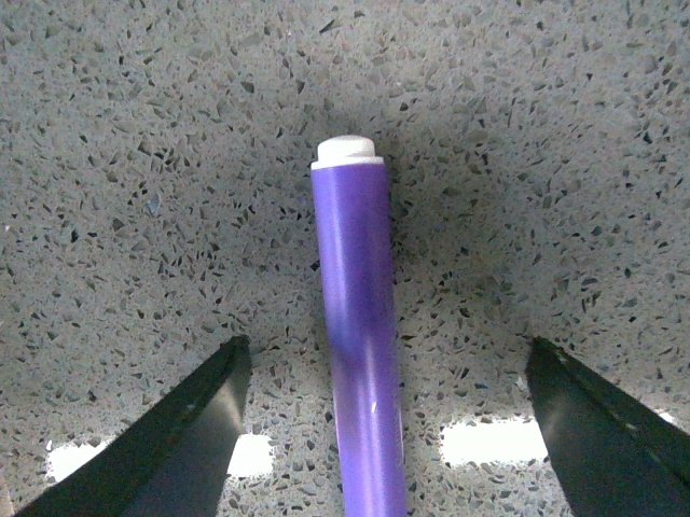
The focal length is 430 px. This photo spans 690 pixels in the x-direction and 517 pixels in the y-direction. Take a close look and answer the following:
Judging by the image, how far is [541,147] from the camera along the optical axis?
0.308ft

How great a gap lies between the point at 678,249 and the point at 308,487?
0.342 feet

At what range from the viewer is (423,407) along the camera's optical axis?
104 millimetres

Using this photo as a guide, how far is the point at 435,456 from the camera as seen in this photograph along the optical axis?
4.17 inches

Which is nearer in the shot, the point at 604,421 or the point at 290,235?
the point at 604,421

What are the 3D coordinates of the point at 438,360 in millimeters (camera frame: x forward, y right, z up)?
(102, 22, -23)

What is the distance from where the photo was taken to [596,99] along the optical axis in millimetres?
92

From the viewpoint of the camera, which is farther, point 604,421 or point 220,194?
point 220,194

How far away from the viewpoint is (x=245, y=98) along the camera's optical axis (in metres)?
0.093

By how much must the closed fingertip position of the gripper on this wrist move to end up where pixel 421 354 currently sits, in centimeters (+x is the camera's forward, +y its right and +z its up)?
(0.0, 0.9, 0.0)

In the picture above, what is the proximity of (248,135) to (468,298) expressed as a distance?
0.062 metres

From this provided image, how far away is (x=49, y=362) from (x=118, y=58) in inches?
2.88

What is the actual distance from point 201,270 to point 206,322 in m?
0.012

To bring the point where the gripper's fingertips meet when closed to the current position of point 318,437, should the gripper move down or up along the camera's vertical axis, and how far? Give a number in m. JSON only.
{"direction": "down", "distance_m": 0.021}

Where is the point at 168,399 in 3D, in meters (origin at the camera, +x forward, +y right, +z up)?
(0.077, -0.032, -0.024)

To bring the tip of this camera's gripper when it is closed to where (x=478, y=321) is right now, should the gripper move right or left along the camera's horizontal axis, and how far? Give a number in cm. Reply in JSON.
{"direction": "right", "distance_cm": 2.2}

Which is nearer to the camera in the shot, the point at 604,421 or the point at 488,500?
the point at 604,421

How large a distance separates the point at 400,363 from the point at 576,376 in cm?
3.7

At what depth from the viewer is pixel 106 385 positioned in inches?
4.11

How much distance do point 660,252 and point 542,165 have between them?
34mm

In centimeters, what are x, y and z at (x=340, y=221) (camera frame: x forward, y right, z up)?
(8.7, -0.1, 0.9)

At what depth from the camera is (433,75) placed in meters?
0.092

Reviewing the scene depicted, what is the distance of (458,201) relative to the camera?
0.315 ft

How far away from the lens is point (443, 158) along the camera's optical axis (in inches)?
3.72

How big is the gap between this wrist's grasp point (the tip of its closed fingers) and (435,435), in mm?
25
